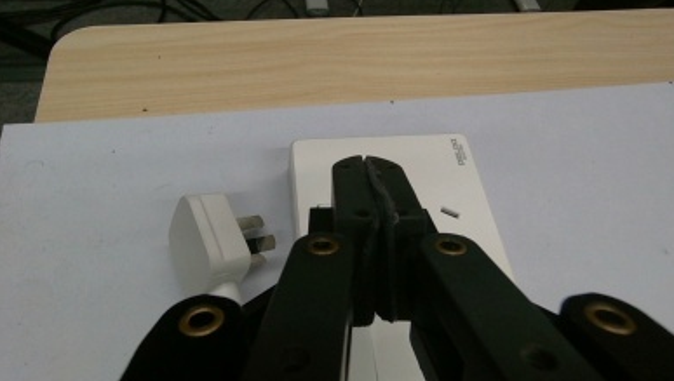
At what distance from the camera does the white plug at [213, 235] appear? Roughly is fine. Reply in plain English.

The white plug at [213, 235] appears at a camera distance of 13 centimetres.

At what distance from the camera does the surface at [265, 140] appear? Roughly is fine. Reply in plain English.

The surface at [265, 140] appears at a camera distance of 20 centimetres.

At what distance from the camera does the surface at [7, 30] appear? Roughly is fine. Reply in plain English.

The surface at [7, 30] appears at a camera distance of 93 centimetres.

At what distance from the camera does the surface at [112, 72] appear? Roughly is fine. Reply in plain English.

The surface at [112, 72] appears at a camera distance of 24 centimetres.

